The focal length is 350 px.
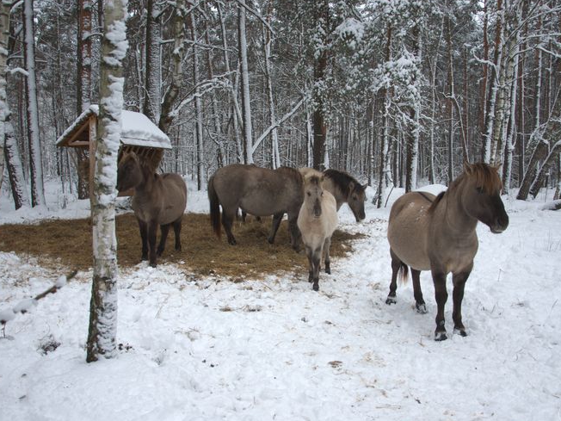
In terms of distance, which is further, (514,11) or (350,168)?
(350,168)

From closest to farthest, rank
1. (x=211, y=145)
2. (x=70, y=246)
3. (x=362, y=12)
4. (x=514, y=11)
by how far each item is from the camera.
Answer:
(x=70, y=246) < (x=514, y=11) < (x=362, y=12) < (x=211, y=145)

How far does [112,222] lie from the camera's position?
3014 mm

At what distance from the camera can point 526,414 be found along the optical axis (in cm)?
271

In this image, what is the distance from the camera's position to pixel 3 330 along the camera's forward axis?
11.1ft

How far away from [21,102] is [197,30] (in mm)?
10993

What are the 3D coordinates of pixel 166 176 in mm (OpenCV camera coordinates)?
(-2355, -708, 7339)

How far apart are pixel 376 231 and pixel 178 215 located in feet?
18.8

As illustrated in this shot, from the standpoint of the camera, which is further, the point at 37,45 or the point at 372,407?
the point at 37,45

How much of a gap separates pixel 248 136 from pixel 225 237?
16.0 feet

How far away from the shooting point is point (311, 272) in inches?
236

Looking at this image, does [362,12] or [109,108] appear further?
[362,12]

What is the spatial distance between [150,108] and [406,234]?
9255 mm

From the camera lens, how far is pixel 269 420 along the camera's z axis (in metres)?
2.56

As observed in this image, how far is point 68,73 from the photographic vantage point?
74.6 ft

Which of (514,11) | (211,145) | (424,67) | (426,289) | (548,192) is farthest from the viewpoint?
(211,145)

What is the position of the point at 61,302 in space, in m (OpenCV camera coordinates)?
(-2.66, 1.12, 4.31)

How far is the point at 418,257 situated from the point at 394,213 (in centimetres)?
102

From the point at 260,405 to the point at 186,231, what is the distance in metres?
6.70

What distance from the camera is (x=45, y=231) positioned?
327 inches

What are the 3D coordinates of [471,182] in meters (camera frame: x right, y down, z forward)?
(2.17, -0.32, 3.91)

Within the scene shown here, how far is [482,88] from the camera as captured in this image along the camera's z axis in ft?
65.6

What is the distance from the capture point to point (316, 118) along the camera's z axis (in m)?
13.7
